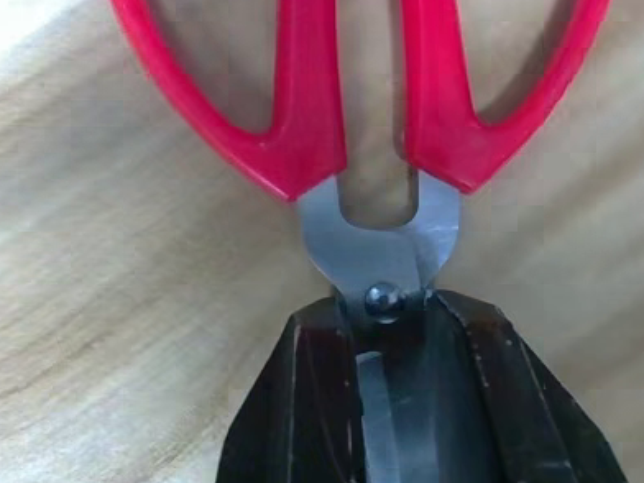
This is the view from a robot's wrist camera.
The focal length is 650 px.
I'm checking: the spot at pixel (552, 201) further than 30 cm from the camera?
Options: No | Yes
No
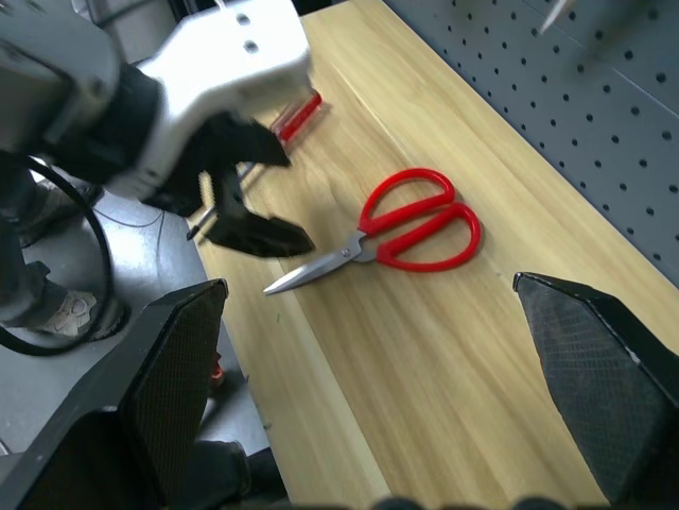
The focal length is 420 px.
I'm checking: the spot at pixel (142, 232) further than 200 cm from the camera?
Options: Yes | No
No
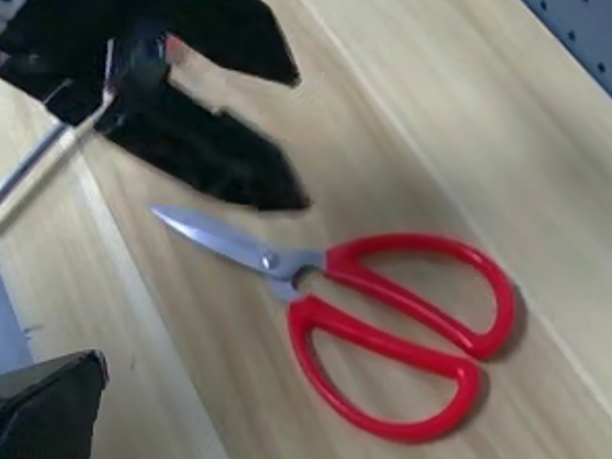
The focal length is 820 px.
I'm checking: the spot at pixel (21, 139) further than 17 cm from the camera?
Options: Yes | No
Yes
